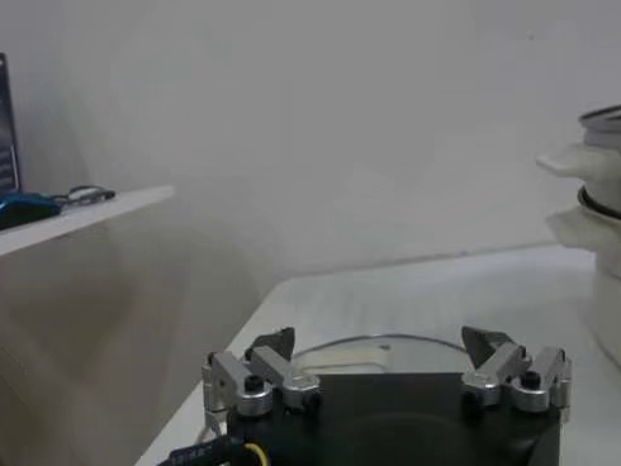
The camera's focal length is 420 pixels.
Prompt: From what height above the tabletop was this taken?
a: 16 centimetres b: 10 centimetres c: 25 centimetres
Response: c

